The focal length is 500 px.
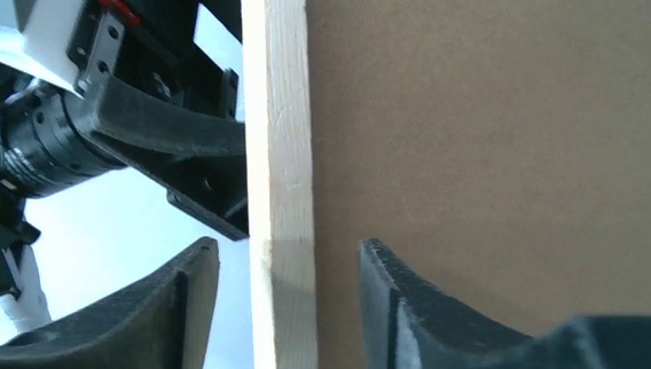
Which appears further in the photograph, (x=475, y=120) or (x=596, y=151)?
(x=596, y=151)

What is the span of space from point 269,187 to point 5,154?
0.186 metres

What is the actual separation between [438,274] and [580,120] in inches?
3.58

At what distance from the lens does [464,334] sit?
74 mm

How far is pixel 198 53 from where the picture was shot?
0.848 ft

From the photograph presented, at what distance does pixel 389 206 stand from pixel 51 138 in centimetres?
17.3

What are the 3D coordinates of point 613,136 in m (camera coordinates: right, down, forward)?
(0.121, -0.020, 0.211)

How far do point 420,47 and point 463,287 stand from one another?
86 millimetres

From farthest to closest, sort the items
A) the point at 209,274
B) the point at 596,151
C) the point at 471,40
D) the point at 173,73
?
the point at 173,73, the point at 596,151, the point at 471,40, the point at 209,274

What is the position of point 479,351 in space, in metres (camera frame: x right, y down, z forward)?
(0.019, 0.021, 0.062)

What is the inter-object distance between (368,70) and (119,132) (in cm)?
8.7

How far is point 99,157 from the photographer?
242mm

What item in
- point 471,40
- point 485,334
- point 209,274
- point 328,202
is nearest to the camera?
point 485,334

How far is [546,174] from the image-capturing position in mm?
197

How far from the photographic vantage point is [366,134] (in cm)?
16.6

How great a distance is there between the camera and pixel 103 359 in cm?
6.6

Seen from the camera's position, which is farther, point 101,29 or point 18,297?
point 18,297

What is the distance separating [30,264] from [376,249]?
0.252 metres

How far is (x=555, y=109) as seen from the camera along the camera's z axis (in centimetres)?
19.9

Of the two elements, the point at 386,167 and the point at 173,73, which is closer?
the point at 386,167

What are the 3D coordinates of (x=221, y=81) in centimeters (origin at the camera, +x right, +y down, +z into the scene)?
(-5.7, -5.6, 27.2)

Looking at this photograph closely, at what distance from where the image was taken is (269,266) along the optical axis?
129 mm

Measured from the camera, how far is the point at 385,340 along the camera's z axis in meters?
0.103
